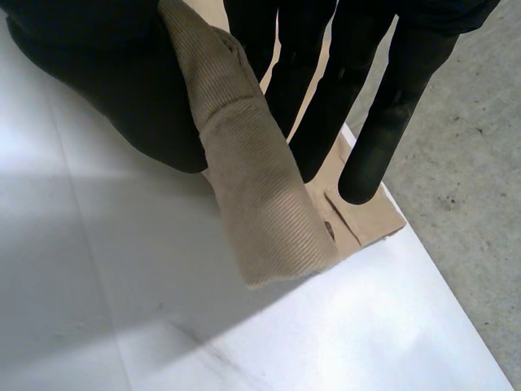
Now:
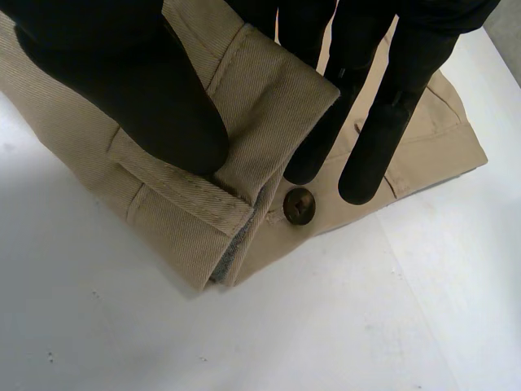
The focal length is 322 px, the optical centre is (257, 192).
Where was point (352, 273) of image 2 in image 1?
out of view
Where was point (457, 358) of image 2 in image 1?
out of view
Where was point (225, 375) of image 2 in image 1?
out of view
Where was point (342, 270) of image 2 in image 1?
out of view
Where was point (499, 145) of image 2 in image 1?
[382, 274]
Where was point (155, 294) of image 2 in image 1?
out of view
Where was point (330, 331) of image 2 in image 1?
out of view
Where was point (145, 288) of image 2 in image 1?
out of view
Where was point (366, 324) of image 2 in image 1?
out of view
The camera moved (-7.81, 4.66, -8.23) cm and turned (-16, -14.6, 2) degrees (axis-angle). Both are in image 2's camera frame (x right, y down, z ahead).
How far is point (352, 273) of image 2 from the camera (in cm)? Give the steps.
Match in image 1: out of view, so can't triangulate
Depth: about 18.4 cm
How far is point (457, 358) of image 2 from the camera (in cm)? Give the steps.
Match in image 1: out of view, so can't triangulate
Depth: about 20.9 cm
